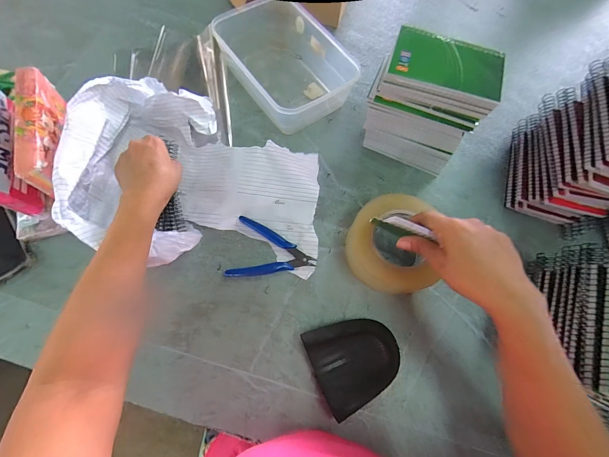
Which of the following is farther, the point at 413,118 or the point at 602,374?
the point at 413,118

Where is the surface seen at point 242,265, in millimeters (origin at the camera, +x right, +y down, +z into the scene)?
(-87, 51, 392)

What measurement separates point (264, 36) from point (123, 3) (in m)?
0.327

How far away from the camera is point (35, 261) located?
37.4 cm

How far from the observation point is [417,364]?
0.358 meters

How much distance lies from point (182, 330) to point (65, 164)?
0.782 ft

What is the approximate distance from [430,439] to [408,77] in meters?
0.427

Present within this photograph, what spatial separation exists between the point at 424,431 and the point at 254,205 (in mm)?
361

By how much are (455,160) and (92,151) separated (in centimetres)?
53.1

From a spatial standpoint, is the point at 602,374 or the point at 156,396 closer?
the point at 602,374

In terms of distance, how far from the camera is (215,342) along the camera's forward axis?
35.2 centimetres

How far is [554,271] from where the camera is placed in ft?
1.195

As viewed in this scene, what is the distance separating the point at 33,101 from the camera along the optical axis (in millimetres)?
335

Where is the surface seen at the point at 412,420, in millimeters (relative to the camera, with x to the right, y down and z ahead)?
(130, 231, 338)

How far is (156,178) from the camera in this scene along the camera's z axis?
12.88 inches

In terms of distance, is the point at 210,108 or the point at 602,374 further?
the point at 210,108

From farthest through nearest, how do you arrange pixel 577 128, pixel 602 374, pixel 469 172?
pixel 469 172
pixel 577 128
pixel 602 374

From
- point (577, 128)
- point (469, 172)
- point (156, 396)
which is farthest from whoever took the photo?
point (469, 172)

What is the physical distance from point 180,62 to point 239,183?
307 mm

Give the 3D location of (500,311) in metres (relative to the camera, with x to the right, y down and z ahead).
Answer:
(0.163, 0.069, 0.233)

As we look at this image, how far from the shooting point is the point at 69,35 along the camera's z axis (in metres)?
0.544

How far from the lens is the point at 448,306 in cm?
38.4

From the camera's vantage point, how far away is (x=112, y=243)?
293 mm
